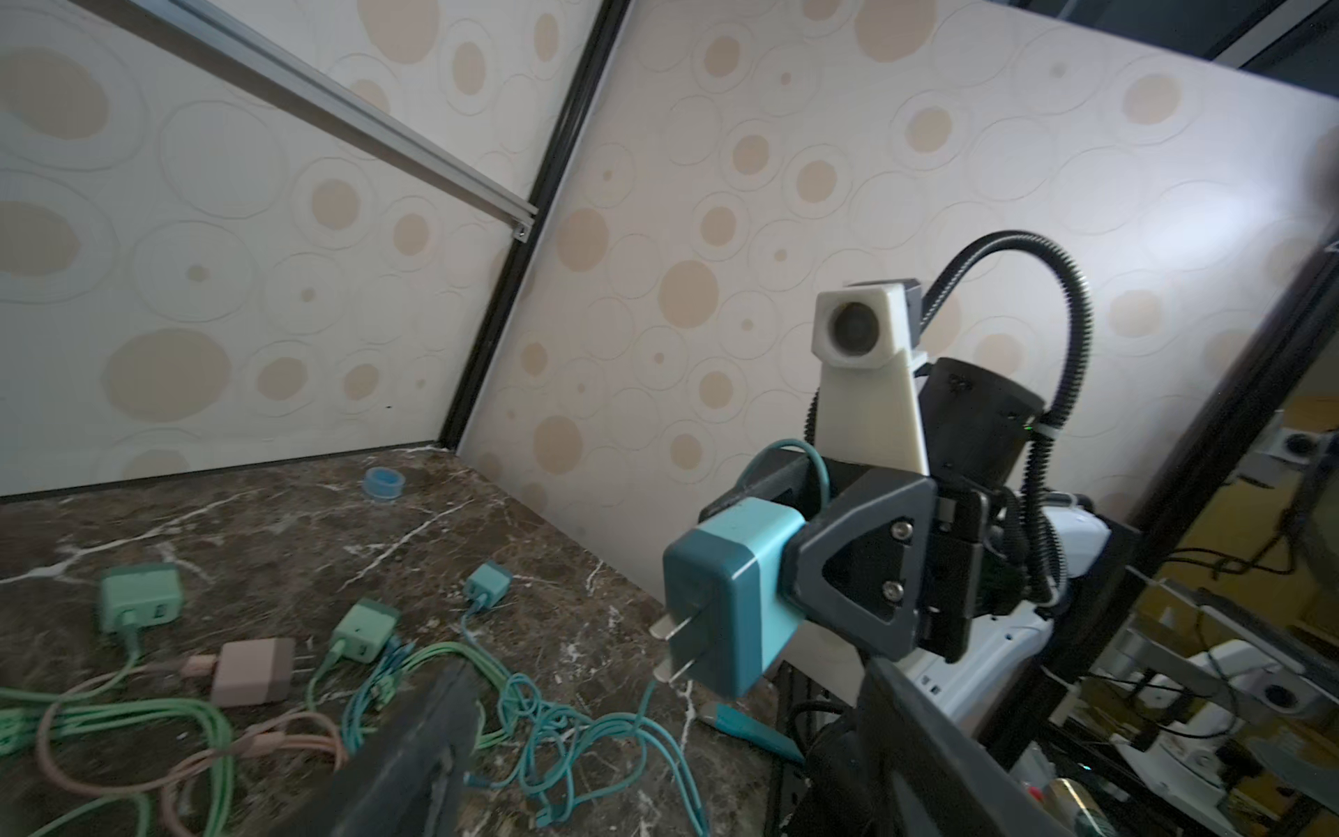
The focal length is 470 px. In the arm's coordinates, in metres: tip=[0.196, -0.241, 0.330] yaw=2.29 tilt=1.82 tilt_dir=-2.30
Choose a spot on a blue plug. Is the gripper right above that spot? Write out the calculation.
Blue plug: at (732, 623)
Where the gripper would land: below the image
Error right in the image ≈ 0.020 m
Error up in the image ≈ 0.032 m
Image right, in the arm's axes = (cos(yaw), sin(yaw)) = (cos(2.29), sin(2.29)) = (-0.659, 0.752)
Image up, in the arm's axes = (-sin(yaw), cos(yaw)) = (-0.752, -0.659)
Move = error right × image right + error up × image up = 0.020 × (-0.659, 0.752) + 0.032 × (-0.752, -0.659) = (-0.037, -0.006) m
New position = tip + move = (0.196, -0.241) + (-0.037, -0.006) = (0.159, -0.247) m
Length of the move = √((-0.037)² + (-0.006)²) = 0.037 m
Lined up (within 0.02 m)? 0.037 ≥ 0.02, so no
